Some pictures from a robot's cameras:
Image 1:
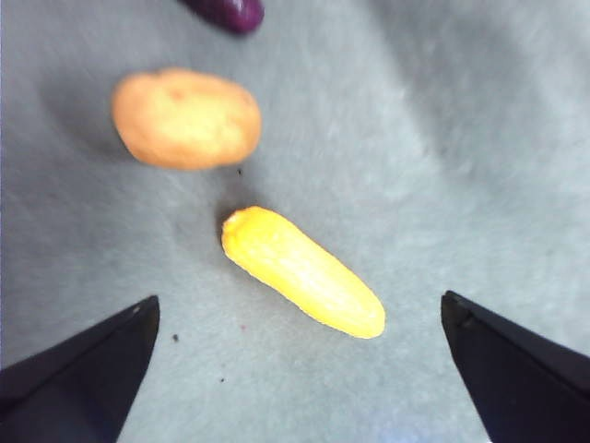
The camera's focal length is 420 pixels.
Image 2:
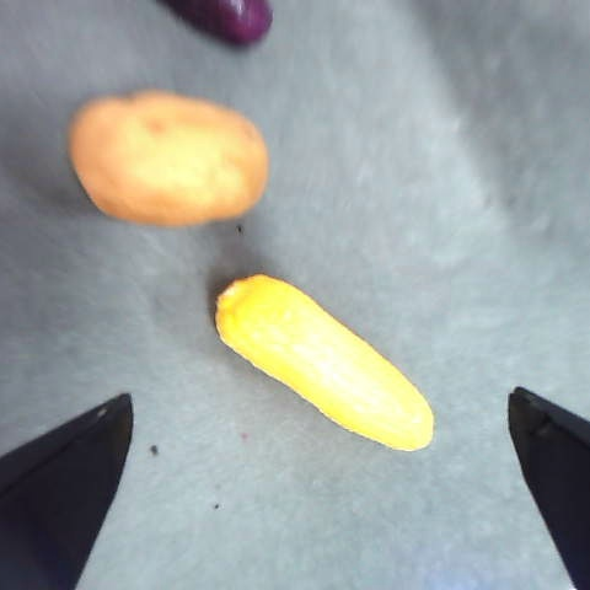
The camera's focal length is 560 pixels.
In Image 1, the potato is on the left.
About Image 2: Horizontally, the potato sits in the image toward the left.
